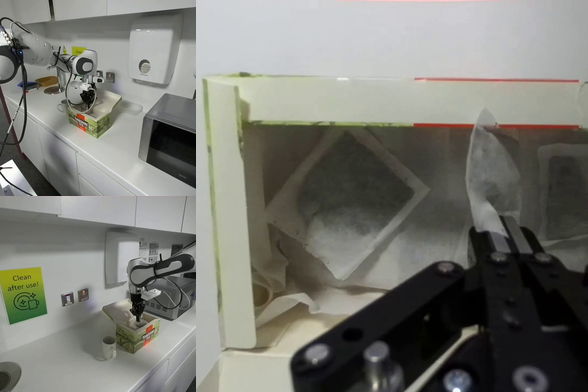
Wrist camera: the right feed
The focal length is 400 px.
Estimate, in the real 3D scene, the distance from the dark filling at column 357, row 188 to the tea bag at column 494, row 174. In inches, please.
3.3 in

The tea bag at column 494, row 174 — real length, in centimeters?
5.0 cm

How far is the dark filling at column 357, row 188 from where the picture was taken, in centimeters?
22.2 cm

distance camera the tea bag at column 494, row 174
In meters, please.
0.174 m

